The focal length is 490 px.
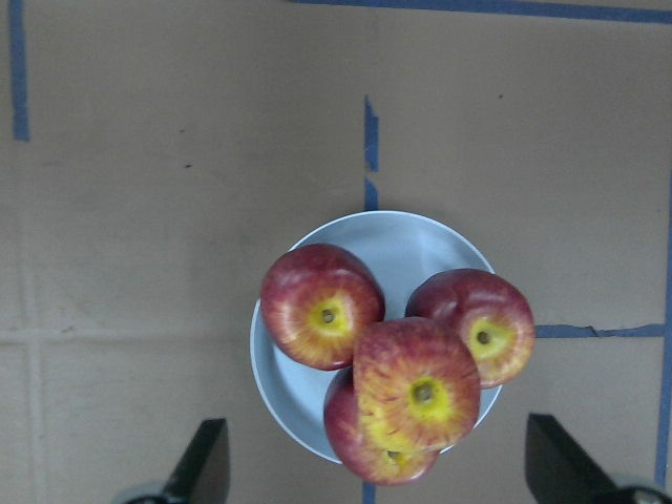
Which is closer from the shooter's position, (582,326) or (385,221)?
(385,221)

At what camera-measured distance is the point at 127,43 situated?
322mm

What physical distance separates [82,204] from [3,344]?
0.365 feet

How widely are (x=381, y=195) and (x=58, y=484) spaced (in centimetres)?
30.7

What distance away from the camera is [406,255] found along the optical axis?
0.34m

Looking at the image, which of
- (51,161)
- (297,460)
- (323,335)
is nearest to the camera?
(323,335)

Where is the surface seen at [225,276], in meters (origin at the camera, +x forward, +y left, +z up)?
(0.341, 0.079, -0.016)

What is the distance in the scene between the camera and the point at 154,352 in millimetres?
341

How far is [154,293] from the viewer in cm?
33.8

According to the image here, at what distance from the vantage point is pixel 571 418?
37.6 cm

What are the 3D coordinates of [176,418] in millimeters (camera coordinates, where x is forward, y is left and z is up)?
(347, 114, -117)

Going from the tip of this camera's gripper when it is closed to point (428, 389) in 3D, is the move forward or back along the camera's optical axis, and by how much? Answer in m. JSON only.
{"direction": "forward", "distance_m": 0.067}

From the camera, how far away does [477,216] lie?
354mm

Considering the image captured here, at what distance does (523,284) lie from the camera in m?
0.36

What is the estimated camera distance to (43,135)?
12.68 inches

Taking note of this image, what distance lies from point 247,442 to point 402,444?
0.16 m

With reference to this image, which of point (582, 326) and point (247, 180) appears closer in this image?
point (247, 180)

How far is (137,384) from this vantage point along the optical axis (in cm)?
34.2

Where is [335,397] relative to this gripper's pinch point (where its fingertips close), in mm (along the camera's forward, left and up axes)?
(149, 13, -33)

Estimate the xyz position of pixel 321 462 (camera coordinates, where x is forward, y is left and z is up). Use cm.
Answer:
(35.9, 1.2, -15.4)

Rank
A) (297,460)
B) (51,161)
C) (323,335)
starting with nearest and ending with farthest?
(323,335) → (51,161) → (297,460)

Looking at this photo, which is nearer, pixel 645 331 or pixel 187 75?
pixel 187 75

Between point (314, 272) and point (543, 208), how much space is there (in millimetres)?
188

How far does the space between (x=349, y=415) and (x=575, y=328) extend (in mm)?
193

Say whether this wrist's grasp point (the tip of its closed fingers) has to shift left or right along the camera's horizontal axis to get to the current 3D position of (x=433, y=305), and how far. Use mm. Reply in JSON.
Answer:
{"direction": "right", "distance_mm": 45}

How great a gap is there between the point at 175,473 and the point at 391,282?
9.69 inches

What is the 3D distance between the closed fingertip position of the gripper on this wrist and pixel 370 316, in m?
0.12
